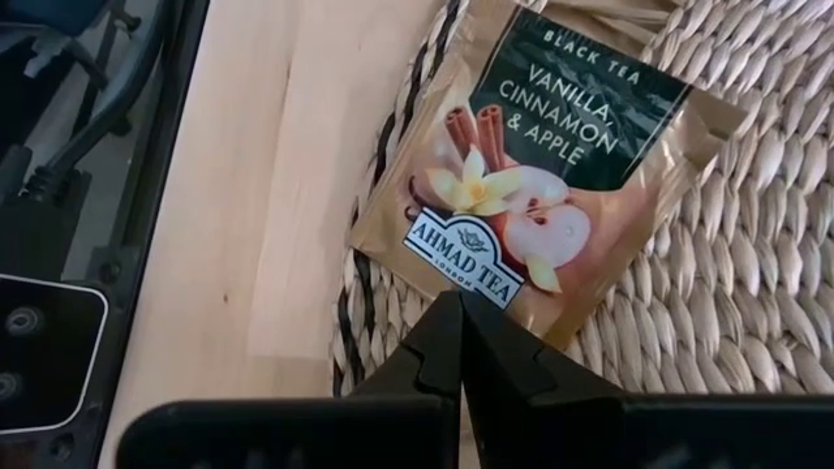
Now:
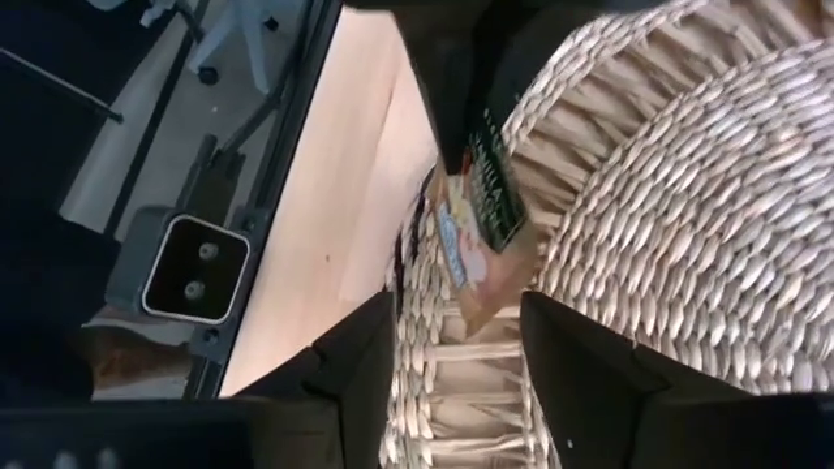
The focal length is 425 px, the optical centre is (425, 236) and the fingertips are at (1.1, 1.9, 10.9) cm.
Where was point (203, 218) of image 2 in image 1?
[16, 272]
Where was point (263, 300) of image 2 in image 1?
[137, 375]
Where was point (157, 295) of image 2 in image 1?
out of view
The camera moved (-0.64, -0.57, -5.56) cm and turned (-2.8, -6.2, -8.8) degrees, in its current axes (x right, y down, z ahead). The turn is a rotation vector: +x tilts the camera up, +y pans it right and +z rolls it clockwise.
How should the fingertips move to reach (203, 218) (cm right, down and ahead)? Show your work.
Match in image 1: (16, 272)
Lens distortion: small
Corrected for the turn = (16, 272) rotated by (2.8, 6.2, 8.8) degrees = (97, 195)
Parallax in x = 97 - 203 = -106 px
Pixels from centre = 97 - 425 = -328 px
Depth = (focal length * move right - pixels from centre * move ahead) / parallax = (425 * (-0.64) - (-328) * (-5.56)) / (-106) = (-272 - 1823.68) / (-106) = -2095.68 / (-106) = 19.8 cm
Right of the camera = (x - centre x) * depth / focal length = (203 - 425) * 19.8 / 425 = -10.3 cm
Down from the camera = (y - centre y) * depth / focal length = (218 - 236) * 19.8 / 425 = -0.8 cm
From the fingertips = (right, down, depth) - fingertips = (-10.3, -0.8, 19.8) - (1.1, 1.9, 10.9) = (-11.4, -2.7, 8.9) cm
Between the fingers? no
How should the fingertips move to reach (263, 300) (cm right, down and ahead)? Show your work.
Match in image 1: (137, 375)
Lens distortion: small
Corrected for the turn = (137, 375) rotated by (2.8, 6.2, 8.8) degrees = (188, 306)
Parallax in x = 188 - 263 = -75 px
Pixels from centre = 188 - 425 = -237 px
Depth = (focal length * move right - pixels from centre * move ahead) / parallax = (425 * (-0.64) - (-237) * (-5.56)) / (-75) = (-272 - 1317.72) / (-75) = -1589.72 / (-75) = 21.2 cm
Right of the camera = (x - centre x) * depth / focal length = (263 - 425) * 21.2 / 425 = -8.1 cm
Down from the camera = (y - centre y) * depth / focal length = (300 - 236) * 21.2 / 425 = 3.2 cm
From the fingertips = (right, down, depth) - fingertips = (-8.1, 3.2, 21.2) - (1.1, 1.9, 10.9) = (-9.2, 1.3, 10.3) cm
Between the fingers? no
